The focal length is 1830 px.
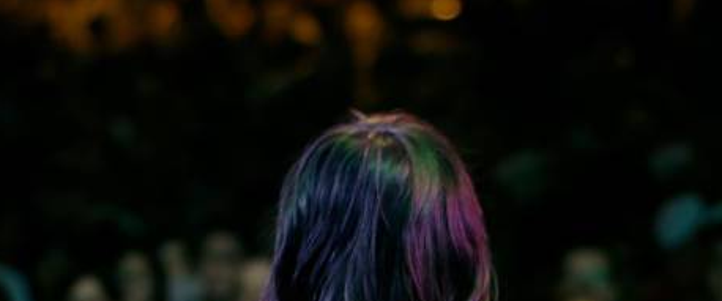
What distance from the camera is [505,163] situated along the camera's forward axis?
404 inches

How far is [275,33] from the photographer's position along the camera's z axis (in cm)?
1557

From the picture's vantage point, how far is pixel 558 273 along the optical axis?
845cm

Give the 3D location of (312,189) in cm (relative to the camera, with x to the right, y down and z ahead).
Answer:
(-6, 5, 217)

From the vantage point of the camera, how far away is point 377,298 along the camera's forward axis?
215 cm

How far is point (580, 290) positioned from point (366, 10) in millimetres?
10919

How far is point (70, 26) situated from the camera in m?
18.0

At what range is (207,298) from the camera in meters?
7.49

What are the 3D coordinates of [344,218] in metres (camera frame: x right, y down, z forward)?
(-0.02, 0.08, 2.15)

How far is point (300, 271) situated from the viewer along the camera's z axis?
2.18m

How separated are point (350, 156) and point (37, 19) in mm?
14814

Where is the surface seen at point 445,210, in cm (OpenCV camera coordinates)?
(10, 7, 216)

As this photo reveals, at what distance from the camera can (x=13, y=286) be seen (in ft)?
24.3

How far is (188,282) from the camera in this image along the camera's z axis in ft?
25.7
